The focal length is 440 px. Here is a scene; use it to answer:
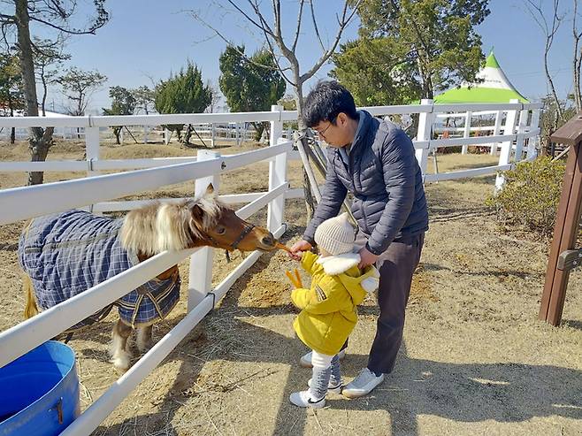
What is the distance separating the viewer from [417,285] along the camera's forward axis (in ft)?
13.1

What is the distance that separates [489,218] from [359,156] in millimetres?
4730

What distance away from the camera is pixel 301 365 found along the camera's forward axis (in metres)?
2.67

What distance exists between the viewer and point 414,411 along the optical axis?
2.34 m

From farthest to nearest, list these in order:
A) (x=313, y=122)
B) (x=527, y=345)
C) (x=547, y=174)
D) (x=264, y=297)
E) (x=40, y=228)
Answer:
(x=547, y=174)
(x=264, y=297)
(x=527, y=345)
(x=40, y=228)
(x=313, y=122)

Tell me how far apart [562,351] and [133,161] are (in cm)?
447

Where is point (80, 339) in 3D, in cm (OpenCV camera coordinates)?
(-144, 82, 299)

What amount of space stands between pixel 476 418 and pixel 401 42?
16.5m

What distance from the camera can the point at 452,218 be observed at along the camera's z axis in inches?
245

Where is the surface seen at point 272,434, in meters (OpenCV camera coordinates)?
(-0.09, 1.04, 2.12)

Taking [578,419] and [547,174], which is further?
[547,174]

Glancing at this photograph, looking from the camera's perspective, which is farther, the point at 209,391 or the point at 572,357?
the point at 572,357

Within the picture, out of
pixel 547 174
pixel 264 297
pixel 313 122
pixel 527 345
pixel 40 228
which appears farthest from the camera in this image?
pixel 547 174

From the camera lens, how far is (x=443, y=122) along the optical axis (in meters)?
23.3

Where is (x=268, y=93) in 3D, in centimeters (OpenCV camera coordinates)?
(-143, -792, 2794)

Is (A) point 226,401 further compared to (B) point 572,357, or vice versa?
(B) point 572,357

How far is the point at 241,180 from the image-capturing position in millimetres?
8906

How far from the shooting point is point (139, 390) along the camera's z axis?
2398 millimetres

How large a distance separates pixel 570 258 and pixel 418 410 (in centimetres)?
172

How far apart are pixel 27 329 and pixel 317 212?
1568 mm

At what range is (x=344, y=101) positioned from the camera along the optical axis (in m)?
2.00

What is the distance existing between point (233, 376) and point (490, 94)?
60.4 feet

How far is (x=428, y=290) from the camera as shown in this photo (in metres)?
3.89
